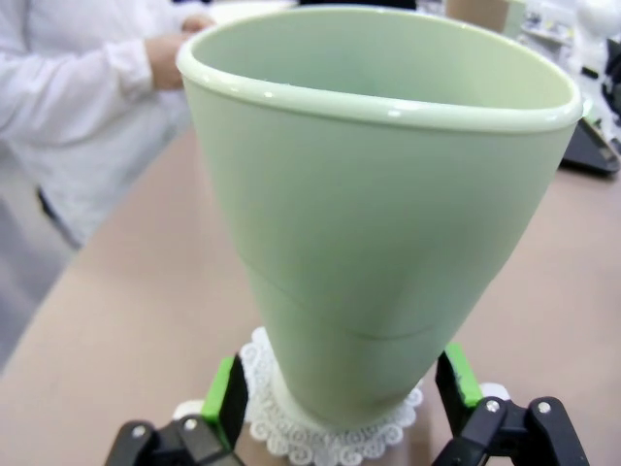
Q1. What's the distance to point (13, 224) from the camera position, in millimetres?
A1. Depth: 1444 millimetres.

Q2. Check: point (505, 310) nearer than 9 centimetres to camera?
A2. no

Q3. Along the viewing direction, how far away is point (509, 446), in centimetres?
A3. It's about 8.1 centimetres away.

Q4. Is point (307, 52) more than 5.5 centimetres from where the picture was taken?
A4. yes

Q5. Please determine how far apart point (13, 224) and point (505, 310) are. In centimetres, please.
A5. Straight line: 216.1 centimetres.

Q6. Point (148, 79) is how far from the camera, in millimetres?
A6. 401 millimetres, roughly.

